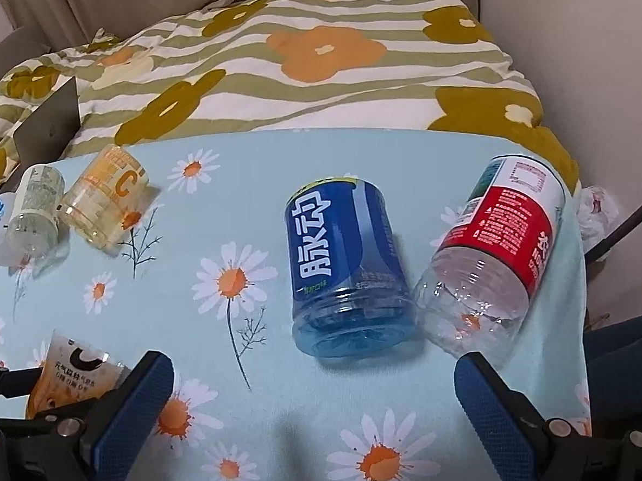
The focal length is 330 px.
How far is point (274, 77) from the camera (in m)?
0.650
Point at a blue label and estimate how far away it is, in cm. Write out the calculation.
Pixel: (339, 232)
Edges: (289, 245), (391, 232)
Span in the image = √((391 − 289)² + (245 − 232)²) = 103 px
Physical span ≈ 5.6 cm
Depth = focal length × physical span / span in the image = 330 × 5.6 / 103 = 17.9 cm
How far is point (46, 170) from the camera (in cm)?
28.2
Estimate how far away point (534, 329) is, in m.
0.182
